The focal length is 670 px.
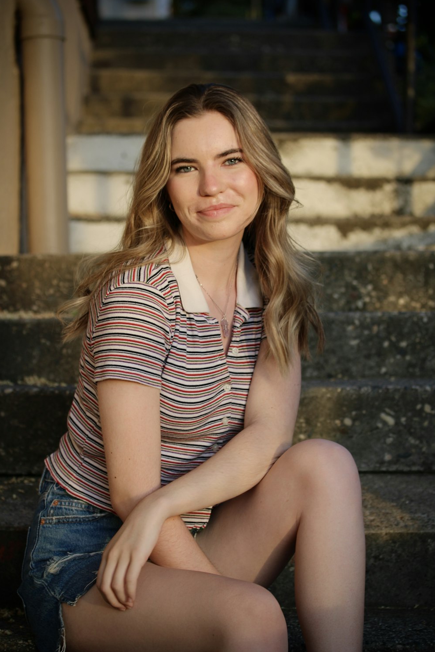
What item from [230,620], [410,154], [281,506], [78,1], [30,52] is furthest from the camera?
[78,1]

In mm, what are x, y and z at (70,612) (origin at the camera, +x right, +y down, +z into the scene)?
(-302, 588, 1367)

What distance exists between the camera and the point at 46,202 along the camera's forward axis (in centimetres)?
293

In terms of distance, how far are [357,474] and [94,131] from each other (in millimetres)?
3032

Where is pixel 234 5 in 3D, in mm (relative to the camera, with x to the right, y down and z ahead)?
(469, -8655, 18007)

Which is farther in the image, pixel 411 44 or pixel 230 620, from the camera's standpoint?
pixel 411 44

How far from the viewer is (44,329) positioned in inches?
87.8

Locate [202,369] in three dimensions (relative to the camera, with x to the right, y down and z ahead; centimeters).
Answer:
(-4, 10, 157)

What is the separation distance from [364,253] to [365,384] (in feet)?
1.97

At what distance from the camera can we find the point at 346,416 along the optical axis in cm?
206

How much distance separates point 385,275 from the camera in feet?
8.16

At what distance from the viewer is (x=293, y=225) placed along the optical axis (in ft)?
11.1

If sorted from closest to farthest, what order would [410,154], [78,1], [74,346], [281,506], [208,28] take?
1. [281,506]
2. [74,346]
3. [410,154]
4. [78,1]
5. [208,28]

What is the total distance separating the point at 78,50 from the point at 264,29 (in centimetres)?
195

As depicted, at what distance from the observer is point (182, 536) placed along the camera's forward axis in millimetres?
1435

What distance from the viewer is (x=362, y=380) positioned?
7.22ft

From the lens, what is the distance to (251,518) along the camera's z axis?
5.17 feet

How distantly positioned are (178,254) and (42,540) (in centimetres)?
75

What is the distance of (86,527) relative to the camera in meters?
1.53

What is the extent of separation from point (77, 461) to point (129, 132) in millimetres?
2590

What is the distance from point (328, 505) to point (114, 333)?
599 mm

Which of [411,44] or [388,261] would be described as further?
[411,44]

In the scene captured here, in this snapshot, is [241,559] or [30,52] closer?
[241,559]
